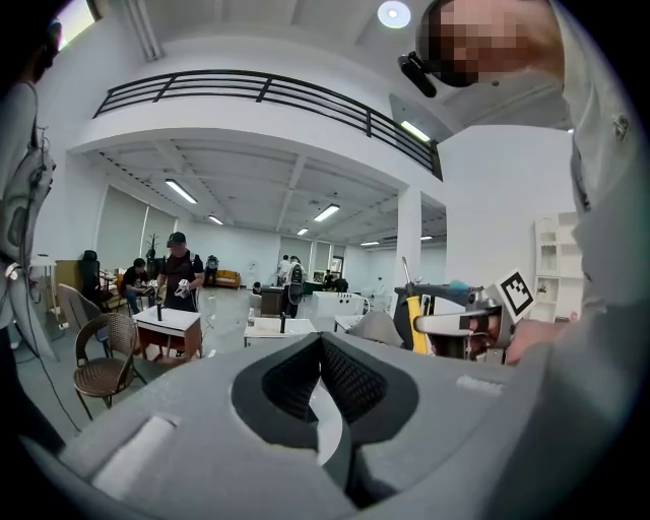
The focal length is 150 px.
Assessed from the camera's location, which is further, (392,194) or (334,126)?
(392,194)

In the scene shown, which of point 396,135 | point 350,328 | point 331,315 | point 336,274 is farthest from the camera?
point 336,274

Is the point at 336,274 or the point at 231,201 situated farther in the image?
the point at 336,274

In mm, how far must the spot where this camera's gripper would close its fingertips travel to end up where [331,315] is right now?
4422

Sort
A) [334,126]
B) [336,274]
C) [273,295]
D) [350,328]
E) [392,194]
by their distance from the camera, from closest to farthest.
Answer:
1. [350,328]
2. [334,126]
3. [392,194]
4. [273,295]
5. [336,274]

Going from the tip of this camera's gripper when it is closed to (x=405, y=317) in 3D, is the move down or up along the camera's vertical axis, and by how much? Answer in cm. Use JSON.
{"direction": "down", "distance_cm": 49.5}

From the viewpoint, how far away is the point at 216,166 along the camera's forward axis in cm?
208.4

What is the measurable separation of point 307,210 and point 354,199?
1.47 meters

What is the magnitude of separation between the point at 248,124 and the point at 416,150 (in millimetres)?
2780

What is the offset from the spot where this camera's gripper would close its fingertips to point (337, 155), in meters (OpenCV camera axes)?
(0.169, -1.183, 1.404)

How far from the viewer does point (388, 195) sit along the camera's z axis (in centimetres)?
274.3

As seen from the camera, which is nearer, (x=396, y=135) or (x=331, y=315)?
(x=396, y=135)

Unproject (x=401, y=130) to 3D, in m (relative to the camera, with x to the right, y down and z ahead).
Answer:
(1.417, -2.258, 2.072)

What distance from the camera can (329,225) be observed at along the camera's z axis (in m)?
4.78

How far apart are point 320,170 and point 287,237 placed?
3.16 m

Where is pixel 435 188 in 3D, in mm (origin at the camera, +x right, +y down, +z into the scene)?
(1862, -1139, 2057)

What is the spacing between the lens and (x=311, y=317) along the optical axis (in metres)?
4.03

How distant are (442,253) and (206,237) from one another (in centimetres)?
794.4

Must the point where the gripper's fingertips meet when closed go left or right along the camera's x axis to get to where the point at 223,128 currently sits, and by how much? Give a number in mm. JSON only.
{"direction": "left", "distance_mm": 978}

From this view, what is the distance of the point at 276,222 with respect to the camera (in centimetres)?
507.4

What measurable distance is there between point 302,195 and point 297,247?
2.23 metres

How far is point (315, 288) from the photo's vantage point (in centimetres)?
524.0

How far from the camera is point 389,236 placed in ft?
14.85

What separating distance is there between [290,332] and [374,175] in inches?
81.79

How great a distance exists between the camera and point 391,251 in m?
4.81

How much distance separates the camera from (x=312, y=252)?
5.11 meters

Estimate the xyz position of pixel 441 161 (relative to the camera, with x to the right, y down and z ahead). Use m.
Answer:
(2.244, -1.799, 2.168)
